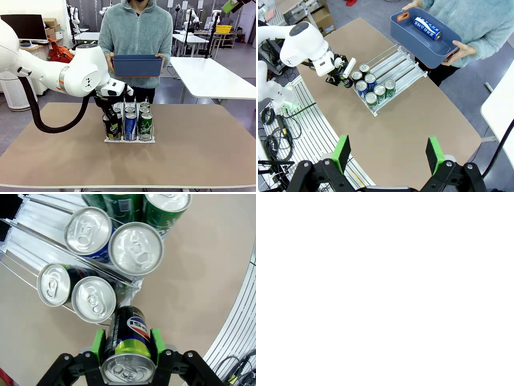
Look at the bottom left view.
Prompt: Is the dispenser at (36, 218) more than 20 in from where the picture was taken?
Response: No.

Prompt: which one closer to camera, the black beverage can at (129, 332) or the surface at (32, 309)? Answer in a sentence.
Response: Weighing the black beverage can at (129, 332) against the surface at (32, 309) for camera distance, the nearer is the black beverage can at (129, 332).

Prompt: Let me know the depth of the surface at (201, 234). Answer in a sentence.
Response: The surface at (201, 234) is at a depth of 26.1 cm.

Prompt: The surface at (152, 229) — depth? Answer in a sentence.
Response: The range from the camera to the surface at (152, 229) is 12.7 cm.

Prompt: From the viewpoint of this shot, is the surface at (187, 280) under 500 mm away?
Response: Yes.

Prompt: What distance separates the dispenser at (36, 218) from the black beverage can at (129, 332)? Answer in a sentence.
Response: The distance of the dispenser at (36, 218) from the black beverage can at (129, 332) is about 33.4 cm.

